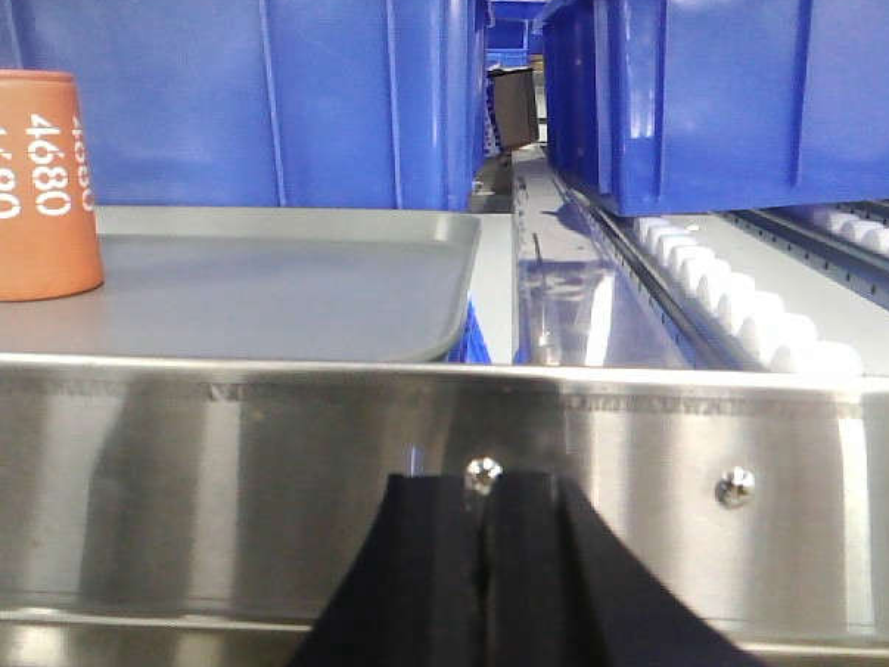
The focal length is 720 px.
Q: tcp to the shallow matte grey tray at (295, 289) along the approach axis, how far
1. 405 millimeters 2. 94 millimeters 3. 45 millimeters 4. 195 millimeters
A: 4
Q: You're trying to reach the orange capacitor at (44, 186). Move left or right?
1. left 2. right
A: 1
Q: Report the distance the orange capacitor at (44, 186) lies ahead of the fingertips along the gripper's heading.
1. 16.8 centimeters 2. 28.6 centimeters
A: 1
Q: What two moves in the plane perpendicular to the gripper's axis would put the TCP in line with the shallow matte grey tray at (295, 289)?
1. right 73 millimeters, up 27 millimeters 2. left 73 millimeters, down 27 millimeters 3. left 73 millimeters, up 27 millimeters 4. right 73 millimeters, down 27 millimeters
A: 2
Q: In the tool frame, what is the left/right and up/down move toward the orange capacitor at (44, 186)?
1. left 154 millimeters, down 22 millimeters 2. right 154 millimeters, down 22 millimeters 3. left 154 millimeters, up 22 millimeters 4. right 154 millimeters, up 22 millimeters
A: 3
